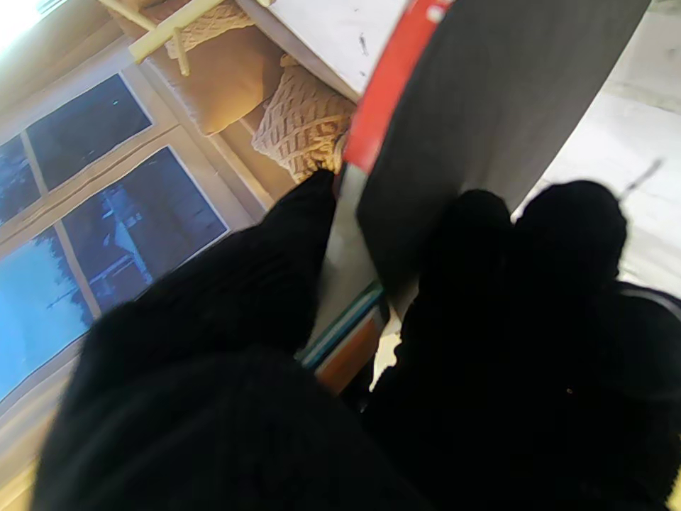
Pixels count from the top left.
> the depth at the bat at (480, 106)?
about 8.6 cm
> Pixel (267, 113) — depth?
about 66.1 cm
> In this picture, how far from the camera is pixel (323, 291)?
about 7.7 cm
> Need depth of pixel (622, 343) from the camera.
about 7.1 cm
> What's the distance from my viewpoint to pixel (386, 145)?
about 7.0 cm
> Tell me the distance from the camera to pixel (426, 203).
about 8.9 cm
> How much distance separates the camera from pixel (645, 320)?
about 7.1 cm
> What's the depth to pixel (386, 230)?
about 8.3 cm
